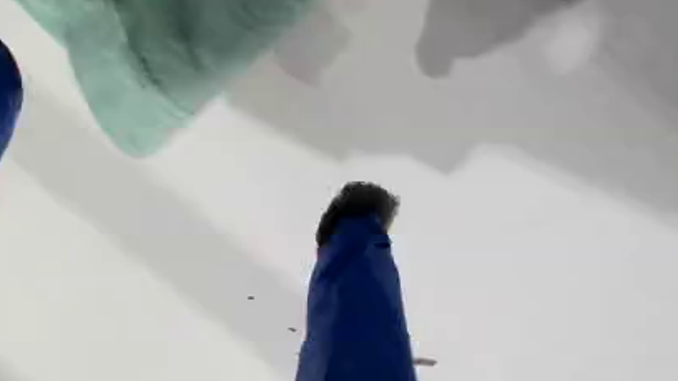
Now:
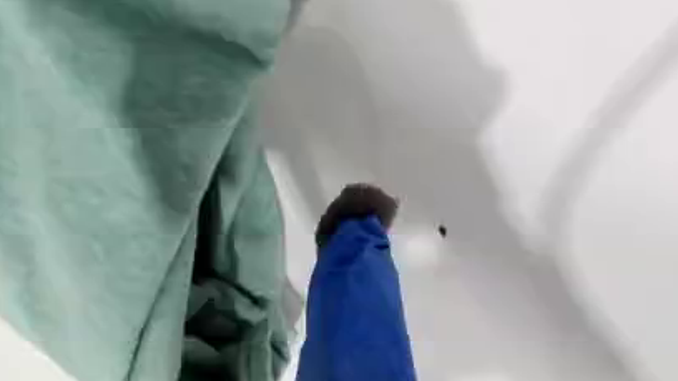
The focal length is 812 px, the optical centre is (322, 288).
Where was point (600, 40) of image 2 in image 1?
out of view
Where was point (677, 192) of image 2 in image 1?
out of view
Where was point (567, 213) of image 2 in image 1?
out of view
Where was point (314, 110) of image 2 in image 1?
out of view
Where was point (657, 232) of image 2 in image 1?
out of view
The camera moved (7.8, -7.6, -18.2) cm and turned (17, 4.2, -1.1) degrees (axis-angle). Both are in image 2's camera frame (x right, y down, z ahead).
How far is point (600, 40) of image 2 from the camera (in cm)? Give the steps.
Match in image 1: out of view, so can't triangulate
Depth: about 22.1 cm
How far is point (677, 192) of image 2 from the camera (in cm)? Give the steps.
Match in image 1: out of view, so can't triangulate
Depth: about 23.0 cm
